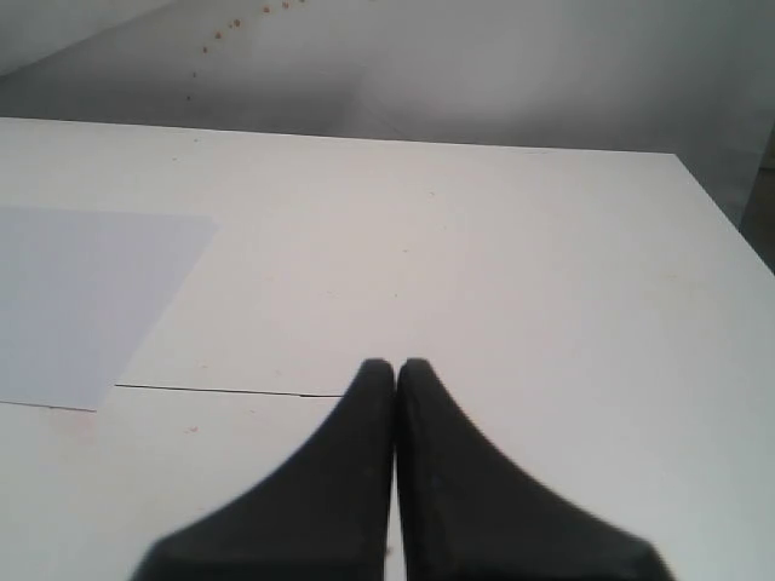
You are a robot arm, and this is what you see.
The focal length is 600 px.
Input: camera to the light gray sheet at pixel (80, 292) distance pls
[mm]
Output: It's about 423 mm away.
